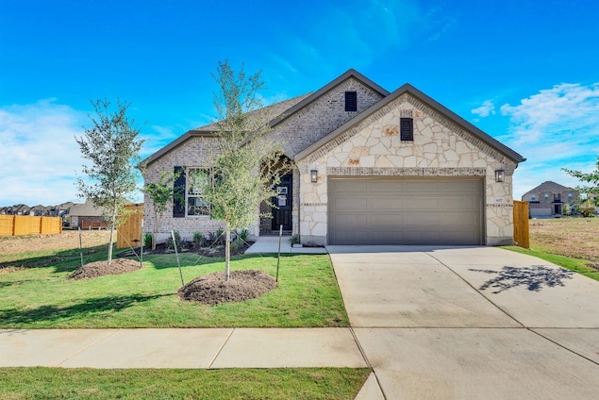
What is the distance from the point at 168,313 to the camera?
5.62 metres

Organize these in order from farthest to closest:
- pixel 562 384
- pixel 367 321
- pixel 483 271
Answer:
1. pixel 483 271
2. pixel 367 321
3. pixel 562 384

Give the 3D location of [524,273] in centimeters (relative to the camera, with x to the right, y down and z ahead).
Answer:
(553, 179, 794)

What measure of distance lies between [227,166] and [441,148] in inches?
320

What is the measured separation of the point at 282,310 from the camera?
5663 mm

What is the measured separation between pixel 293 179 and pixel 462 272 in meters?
7.46

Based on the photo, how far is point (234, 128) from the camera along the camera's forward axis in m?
7.12

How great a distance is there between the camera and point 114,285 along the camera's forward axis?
7.52 meters

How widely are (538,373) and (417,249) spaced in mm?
6865

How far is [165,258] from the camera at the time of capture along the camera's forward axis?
1078 cm

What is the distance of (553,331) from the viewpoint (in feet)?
16.5

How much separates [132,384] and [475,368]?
12.6 ft

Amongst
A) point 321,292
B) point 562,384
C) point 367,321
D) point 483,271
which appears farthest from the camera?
point 483,271

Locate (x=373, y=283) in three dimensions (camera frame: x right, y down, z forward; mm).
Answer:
(1623, 1840, 7143)

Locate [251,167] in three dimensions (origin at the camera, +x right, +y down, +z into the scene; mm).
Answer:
(-1059, -717, 7098)

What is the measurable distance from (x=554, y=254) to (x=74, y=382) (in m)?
13.3

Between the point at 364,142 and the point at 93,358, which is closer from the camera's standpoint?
the point at 93,358

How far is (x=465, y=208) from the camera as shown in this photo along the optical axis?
1159 cm

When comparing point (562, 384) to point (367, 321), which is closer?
point (562, 384)

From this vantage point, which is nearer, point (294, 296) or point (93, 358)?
point (93, 358)

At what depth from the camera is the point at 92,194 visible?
9606mm

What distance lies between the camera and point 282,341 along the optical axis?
14.9 ft

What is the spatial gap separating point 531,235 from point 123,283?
20.1 meters
